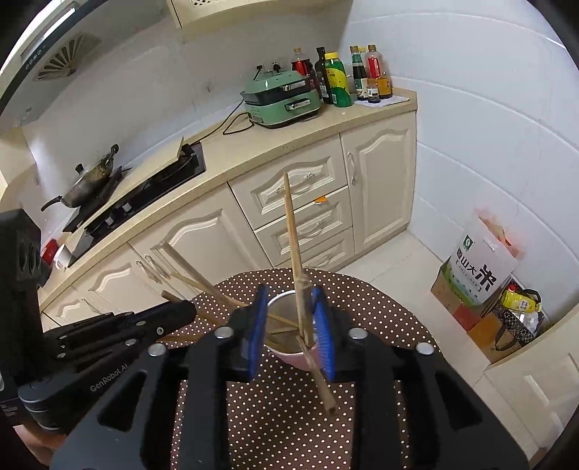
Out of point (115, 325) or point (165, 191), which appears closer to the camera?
point (115, 325)

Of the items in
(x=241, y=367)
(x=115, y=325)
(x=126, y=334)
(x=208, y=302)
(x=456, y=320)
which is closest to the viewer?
(x=241, y=367)

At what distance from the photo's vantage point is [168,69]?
0.720 m

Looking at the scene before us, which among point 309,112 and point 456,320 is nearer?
point 309,112

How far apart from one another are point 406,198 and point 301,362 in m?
1.050

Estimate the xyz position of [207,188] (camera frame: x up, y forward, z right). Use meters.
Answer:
(0.139, 0.616, -0.238)

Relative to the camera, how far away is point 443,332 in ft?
2.541

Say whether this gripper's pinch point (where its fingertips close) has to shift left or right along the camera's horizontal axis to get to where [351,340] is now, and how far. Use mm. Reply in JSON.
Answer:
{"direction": "right", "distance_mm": 22}

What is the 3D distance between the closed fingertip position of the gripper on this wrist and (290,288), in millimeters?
262

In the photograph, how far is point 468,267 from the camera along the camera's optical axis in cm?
62.8

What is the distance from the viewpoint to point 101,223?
0.657 meters

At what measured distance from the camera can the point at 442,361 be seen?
5.7cm

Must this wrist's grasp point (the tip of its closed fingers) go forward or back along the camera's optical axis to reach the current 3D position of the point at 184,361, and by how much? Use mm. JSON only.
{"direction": "back", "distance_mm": 66}

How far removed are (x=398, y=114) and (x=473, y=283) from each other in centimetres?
71.3

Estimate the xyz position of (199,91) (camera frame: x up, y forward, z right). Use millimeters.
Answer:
(704, 857, -436)

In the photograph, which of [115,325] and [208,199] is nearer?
[115,325]

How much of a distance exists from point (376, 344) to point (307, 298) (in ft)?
0.158

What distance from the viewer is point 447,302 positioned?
80.8 centimetres

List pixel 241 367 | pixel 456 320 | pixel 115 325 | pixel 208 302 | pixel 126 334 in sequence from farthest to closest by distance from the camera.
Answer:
pixel 456 320 > pixel 208 302 > pixel 115 325 > pixel 126 334 > pixel 241 367

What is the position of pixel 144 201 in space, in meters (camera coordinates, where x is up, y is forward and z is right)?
(0.118, 0.653, -0.502)

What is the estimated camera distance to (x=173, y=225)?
25.34 inches

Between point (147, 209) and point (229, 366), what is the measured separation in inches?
28.16

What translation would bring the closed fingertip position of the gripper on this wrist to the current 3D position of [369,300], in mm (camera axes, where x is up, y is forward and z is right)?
(-65, 197, 125)

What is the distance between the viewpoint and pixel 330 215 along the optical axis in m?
0.890

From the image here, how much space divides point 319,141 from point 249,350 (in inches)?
27.54

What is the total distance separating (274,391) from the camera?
265 millimetres

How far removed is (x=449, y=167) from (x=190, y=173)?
992 mm
